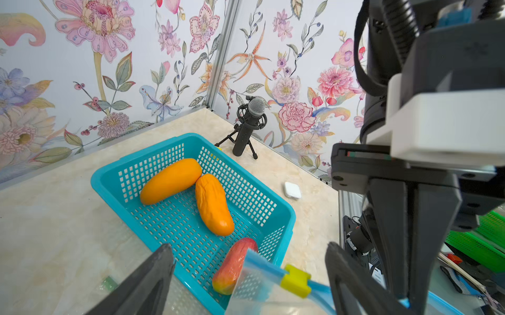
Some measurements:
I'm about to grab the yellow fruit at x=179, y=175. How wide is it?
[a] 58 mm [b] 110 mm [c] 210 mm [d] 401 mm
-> [a]
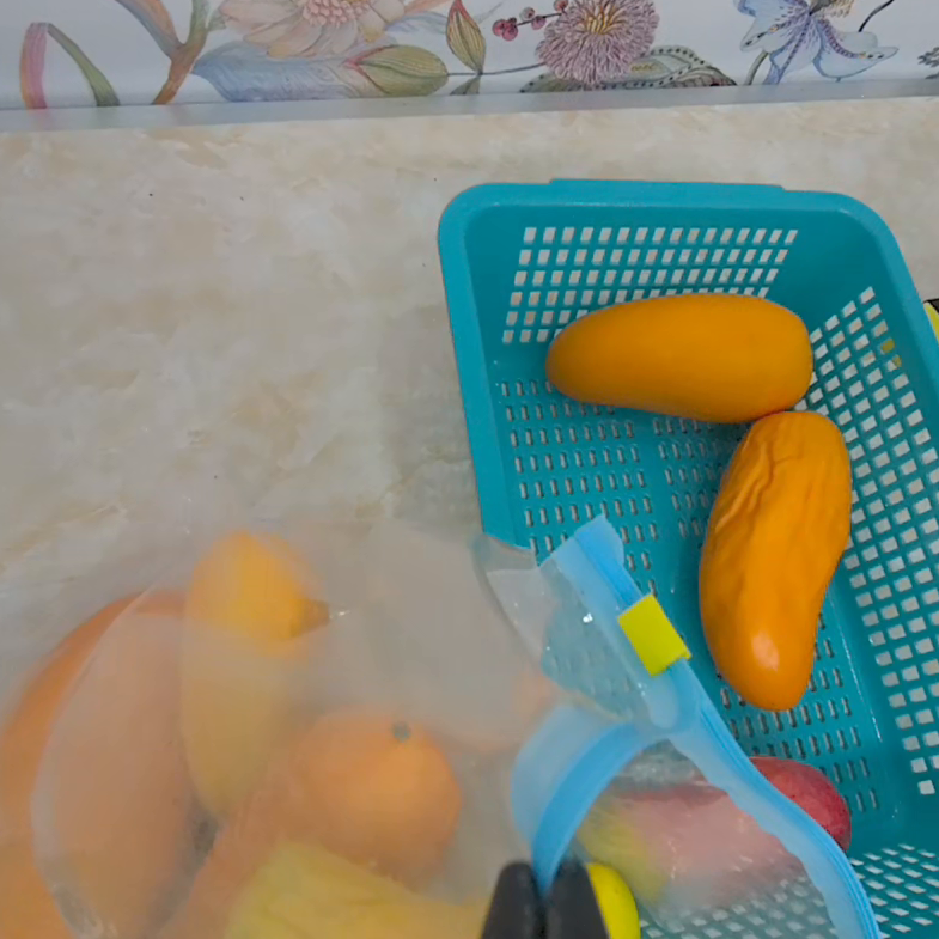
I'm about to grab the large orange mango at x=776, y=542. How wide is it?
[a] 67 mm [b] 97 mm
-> [a]
